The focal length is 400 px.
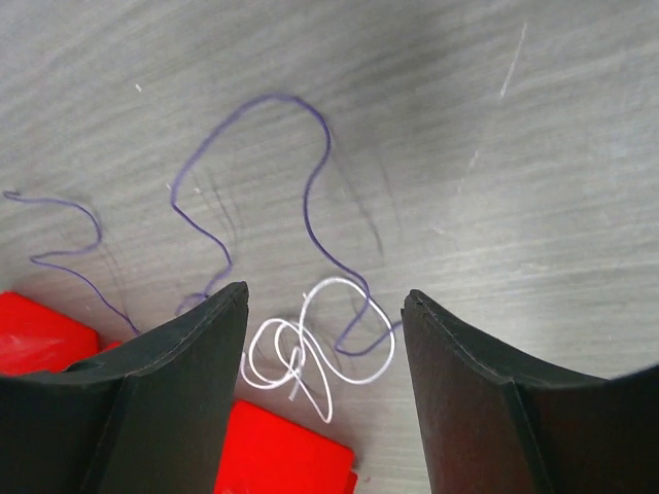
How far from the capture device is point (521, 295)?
205mm

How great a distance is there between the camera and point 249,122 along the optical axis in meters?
0.211

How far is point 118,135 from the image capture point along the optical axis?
9.53 inches

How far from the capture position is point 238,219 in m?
0.242

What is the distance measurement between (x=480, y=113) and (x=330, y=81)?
69 mm

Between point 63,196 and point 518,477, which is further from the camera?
point 63,196

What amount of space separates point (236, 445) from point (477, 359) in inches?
10.25

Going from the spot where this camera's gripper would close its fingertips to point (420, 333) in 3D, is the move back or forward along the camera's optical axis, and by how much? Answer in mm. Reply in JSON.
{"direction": "back", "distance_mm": 31}

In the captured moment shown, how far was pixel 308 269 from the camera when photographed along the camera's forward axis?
24.2 centimetres

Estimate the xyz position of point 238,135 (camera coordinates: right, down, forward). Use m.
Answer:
(-0.050, -0.060, 0.216)

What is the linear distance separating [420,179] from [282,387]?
0.630 feet

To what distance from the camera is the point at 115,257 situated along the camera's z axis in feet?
0.970

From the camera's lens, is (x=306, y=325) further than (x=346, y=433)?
No

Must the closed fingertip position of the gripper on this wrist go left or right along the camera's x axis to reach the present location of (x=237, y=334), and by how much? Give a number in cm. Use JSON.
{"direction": "left", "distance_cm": 2.9}

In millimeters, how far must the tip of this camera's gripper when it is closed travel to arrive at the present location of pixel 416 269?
84

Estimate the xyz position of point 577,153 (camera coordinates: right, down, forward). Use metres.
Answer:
(0.103, -0.039, 0.168)

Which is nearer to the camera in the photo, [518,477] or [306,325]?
[518,477]

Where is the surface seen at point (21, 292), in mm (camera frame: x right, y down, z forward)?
(-281, 42, 362)

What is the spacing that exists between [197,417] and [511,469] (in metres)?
0.069

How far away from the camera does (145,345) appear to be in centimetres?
8.8

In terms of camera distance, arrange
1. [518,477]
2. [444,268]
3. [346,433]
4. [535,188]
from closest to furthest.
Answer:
[518,477] < [535,188] < [444,268] < [346,433]

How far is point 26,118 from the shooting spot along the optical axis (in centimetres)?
26.1

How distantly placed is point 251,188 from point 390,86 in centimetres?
9.5

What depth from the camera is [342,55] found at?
180 mm

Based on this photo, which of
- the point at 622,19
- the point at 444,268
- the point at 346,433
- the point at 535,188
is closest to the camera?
the point at 622,19

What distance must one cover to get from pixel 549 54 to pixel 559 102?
1.9 centimetres

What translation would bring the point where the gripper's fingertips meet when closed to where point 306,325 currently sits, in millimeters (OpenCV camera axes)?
(-13, 34, 115)
